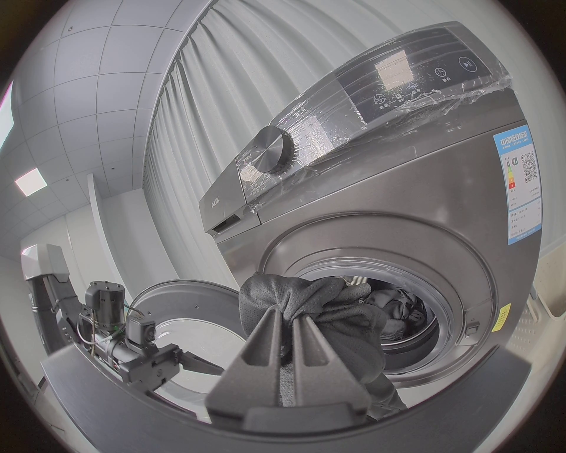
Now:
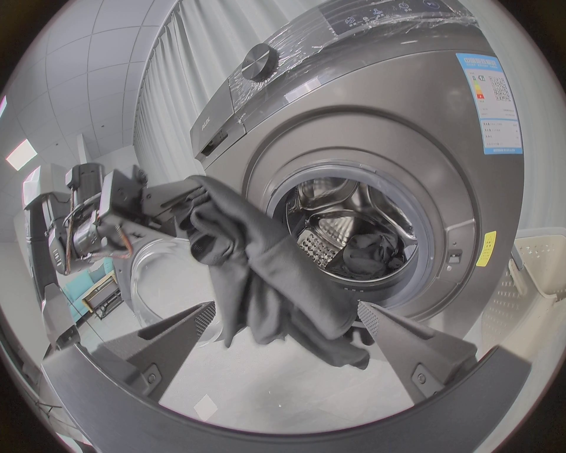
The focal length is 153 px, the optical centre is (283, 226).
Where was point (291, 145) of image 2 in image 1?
[309, 240]
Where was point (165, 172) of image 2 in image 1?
[174, 220]
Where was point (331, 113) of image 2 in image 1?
[353, 215]
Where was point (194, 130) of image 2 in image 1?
[203, 205]
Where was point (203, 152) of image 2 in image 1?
[215, 229]
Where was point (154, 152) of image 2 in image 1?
[164, 199]
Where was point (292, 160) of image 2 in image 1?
[311, 254]
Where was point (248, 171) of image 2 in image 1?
[264, 257]
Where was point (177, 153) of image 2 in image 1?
[186, 204]
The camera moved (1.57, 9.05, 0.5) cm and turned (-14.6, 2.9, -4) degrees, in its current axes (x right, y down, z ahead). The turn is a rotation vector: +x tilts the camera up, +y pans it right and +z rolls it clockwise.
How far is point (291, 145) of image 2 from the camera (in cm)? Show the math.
Match in image 1: (309, 240)
Lens distortion: too large to triangulate
Depth ≈ 21.9 cm
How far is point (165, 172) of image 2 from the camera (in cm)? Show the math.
Match in image 1: (174, 220)
Lens distortion: too large to triangulate
Depth ≈ 190.6 cm
